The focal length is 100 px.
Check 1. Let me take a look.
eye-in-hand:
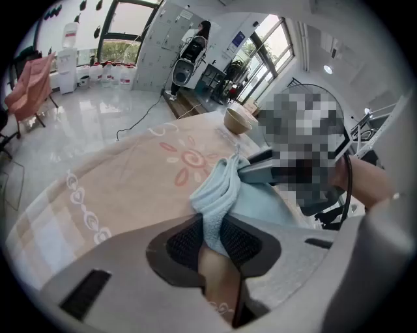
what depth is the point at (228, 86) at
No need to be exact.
It's about 9 ft away.
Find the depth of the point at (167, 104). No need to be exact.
Depth: 6 ft.
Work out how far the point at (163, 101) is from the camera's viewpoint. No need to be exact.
About 6 ft.
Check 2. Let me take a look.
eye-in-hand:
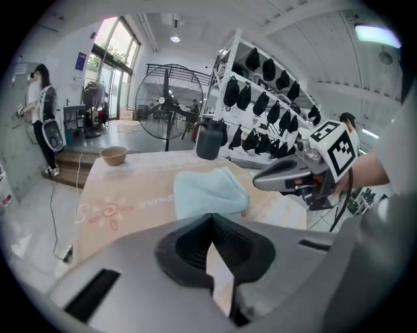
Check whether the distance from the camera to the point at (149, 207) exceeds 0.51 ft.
yes
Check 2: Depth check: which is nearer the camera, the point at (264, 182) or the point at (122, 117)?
Pretty sure it's the point at (264, 182).
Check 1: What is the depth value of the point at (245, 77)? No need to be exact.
9 ft.
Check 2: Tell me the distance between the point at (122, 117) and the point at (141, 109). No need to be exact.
They're about 16 ft apart.
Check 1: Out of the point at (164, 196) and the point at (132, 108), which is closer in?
Pretty sure it's the point at (164, 196).
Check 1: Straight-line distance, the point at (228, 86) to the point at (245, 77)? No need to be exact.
I get 3 ft.
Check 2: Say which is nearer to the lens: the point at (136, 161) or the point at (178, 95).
The point at (136, 161).
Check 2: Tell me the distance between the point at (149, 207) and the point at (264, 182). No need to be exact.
Roughly 1 ft in a straight line.
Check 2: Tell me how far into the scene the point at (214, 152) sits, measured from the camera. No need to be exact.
2 ft.
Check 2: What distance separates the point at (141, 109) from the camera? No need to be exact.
That's 3 ft.
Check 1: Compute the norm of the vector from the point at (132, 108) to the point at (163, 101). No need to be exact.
It comes to 2 ft.
